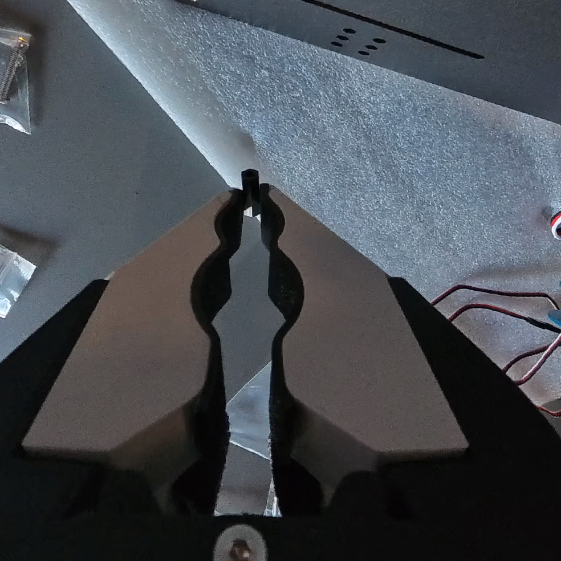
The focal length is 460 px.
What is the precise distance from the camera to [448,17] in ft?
0.36

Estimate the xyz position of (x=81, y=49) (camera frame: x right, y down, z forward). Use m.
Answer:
(-0.074, -0.087, 0.158)

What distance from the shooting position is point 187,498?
0.26 m

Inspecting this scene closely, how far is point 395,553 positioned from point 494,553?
0.52 inches

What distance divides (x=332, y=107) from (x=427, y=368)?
0.13m

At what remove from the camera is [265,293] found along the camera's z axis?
0.758ft

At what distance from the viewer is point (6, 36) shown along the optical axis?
15.1 cm

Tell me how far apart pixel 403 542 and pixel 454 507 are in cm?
1.1

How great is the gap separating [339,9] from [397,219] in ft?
0.34

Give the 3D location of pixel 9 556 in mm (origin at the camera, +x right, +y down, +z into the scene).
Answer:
(-30, 30, 52)

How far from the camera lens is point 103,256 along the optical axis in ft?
0.69

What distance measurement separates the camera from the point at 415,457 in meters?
0.07

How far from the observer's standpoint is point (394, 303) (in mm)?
92

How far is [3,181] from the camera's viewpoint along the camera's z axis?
186 millimetres

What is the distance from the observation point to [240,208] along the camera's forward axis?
0.12 meters

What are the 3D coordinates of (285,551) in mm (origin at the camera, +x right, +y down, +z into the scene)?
(0, 29, 54)
